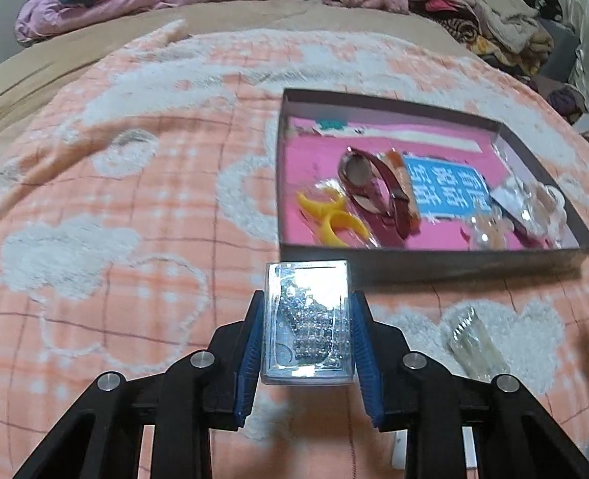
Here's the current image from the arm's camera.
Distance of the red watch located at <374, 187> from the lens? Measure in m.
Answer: 0.266
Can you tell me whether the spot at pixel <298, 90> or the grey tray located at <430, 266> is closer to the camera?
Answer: grey tray located at <430, 266>
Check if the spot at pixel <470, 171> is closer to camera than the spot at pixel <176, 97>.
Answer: Yes.
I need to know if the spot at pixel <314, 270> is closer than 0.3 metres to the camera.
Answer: Yes.
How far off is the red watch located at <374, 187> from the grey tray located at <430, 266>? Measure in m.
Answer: 0.097
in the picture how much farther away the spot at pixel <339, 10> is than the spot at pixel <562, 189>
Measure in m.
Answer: 0.684
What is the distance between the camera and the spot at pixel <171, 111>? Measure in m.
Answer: 0.308
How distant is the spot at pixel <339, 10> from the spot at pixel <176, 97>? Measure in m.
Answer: 1.012
